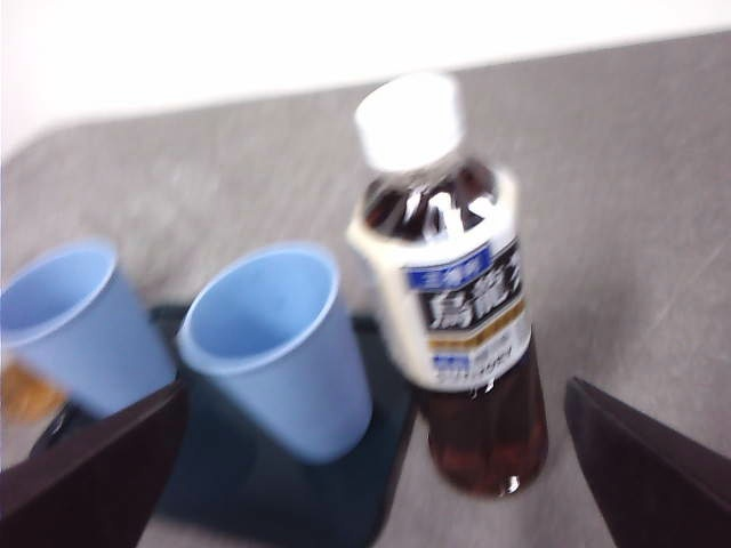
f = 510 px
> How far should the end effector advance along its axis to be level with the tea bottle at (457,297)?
Looks like 5 cm.
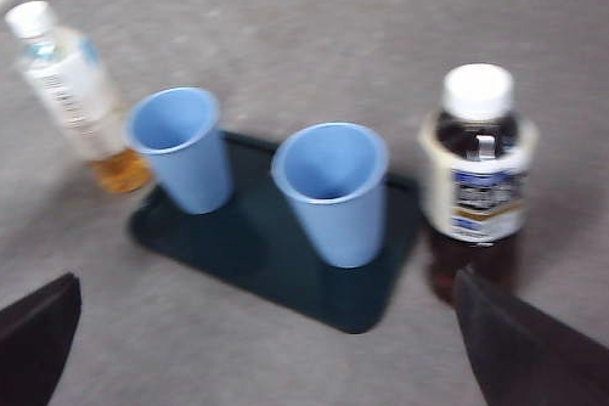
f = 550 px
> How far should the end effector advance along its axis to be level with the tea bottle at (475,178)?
Looks like 18 cm.
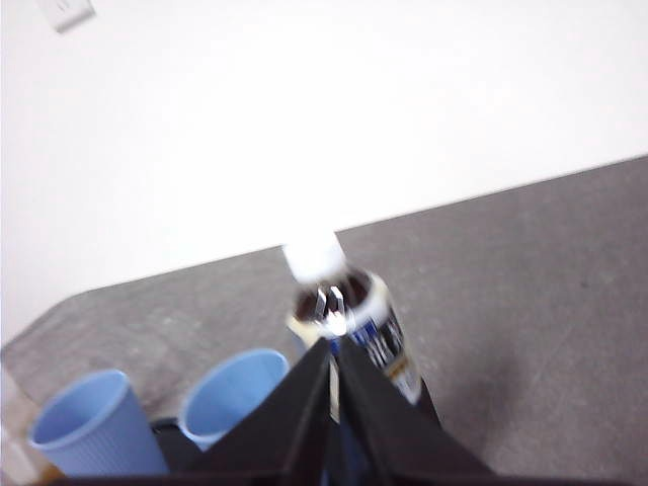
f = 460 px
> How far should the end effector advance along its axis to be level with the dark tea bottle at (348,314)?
Looks like 11 cm.
